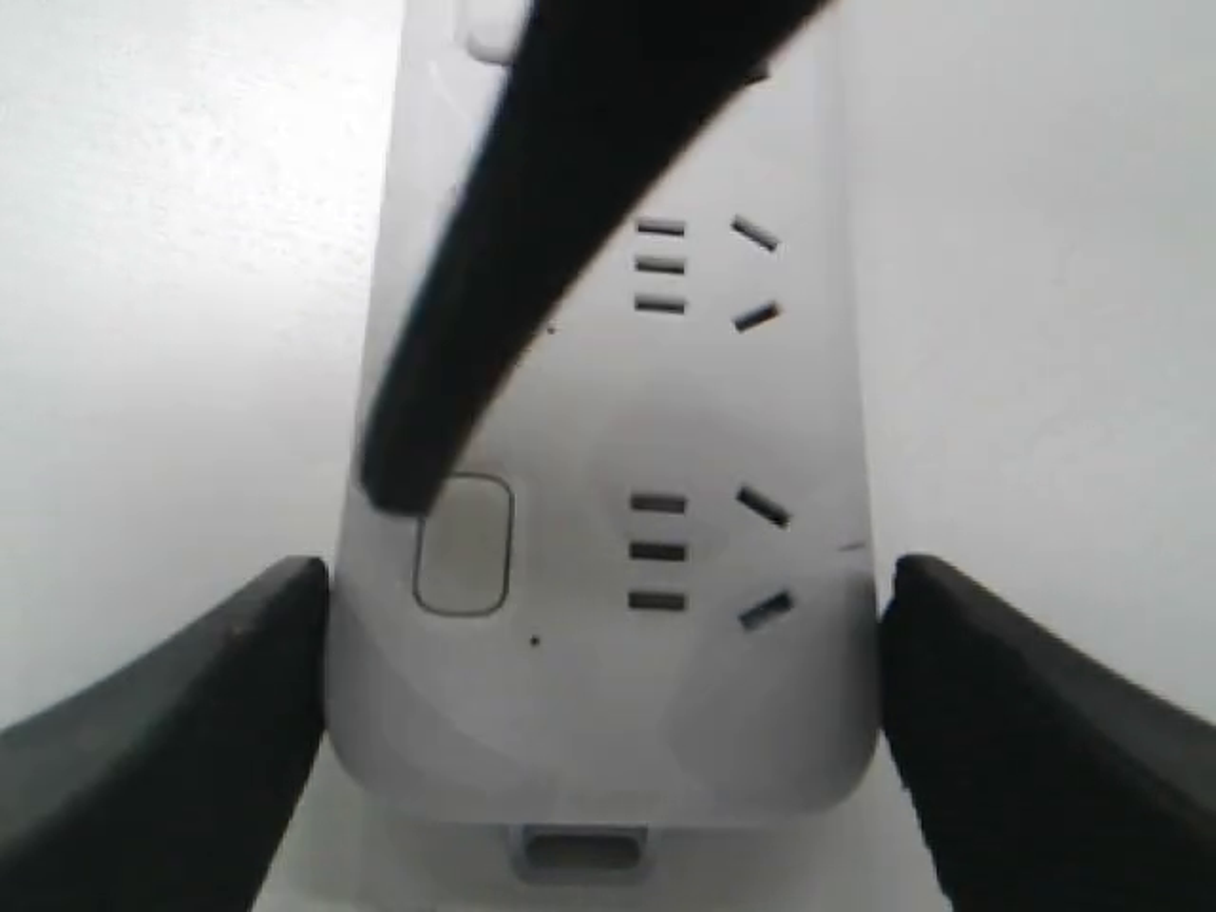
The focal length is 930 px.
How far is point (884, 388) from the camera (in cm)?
16.8
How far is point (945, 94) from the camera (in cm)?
19.1
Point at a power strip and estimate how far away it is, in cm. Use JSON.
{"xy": [608, 684], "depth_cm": 11.1}
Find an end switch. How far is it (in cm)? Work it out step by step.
Pixel: (460, 548)
Edge pixels: (458, 616), (468, 474)
Apparent span = sqrt((468 - 458)**2 + (616 - 474)**2) = 142 px
True span ~ 1.7 cm
Depth = focal length * true span / apparent span = 930 * 1.7 / 142 = 11.1 cm
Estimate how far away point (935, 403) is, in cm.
16.8
